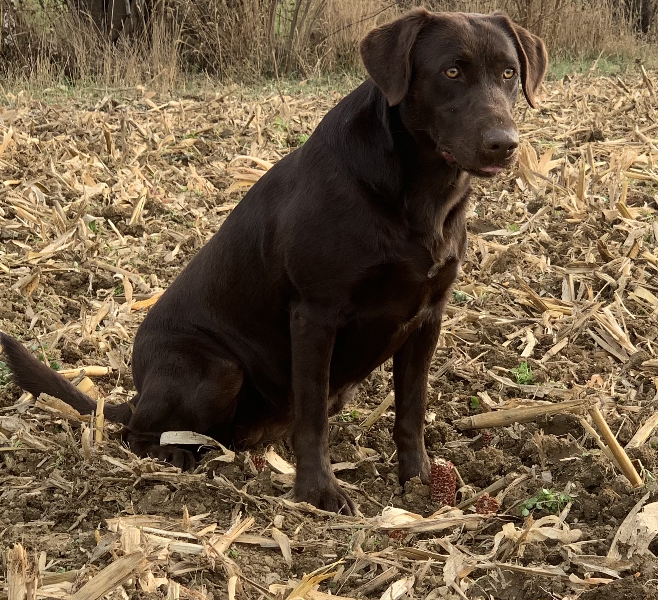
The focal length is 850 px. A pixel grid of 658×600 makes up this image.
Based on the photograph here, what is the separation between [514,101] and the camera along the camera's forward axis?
3091mm

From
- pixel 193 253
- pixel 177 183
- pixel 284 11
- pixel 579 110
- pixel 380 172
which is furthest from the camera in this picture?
pixel 284 11

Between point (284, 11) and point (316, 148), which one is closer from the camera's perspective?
point (316, 148)

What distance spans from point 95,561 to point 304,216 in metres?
1.32

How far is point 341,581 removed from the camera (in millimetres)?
2536

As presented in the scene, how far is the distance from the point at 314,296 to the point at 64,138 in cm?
445

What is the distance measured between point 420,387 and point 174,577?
1277 mm

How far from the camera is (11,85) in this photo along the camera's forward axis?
371 inches

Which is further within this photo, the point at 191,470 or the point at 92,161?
the point at 92,161

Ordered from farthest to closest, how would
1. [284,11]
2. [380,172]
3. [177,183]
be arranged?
[284,11], [177,183], [380,172]

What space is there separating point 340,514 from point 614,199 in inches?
125

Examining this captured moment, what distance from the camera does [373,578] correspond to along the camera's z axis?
2536 millimetres

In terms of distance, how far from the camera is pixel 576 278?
15.1ft

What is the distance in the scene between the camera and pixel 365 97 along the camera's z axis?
3.14m

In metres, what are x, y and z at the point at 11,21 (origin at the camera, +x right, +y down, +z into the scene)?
(-3.99, -3.50, 10.63)

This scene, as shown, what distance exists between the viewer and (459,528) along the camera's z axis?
2794 mm

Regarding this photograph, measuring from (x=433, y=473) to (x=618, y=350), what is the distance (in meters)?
1.41

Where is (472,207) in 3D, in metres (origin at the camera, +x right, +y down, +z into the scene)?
(0.95, -0.61, 5.63)

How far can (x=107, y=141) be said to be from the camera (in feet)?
21.5

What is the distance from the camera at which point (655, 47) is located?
13.1m

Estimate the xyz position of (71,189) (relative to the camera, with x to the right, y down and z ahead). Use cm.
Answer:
(-178, -77, 587)

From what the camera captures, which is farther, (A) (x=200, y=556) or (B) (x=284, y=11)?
(B) (x=284, y=11)

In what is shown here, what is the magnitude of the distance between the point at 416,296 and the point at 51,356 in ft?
6.79
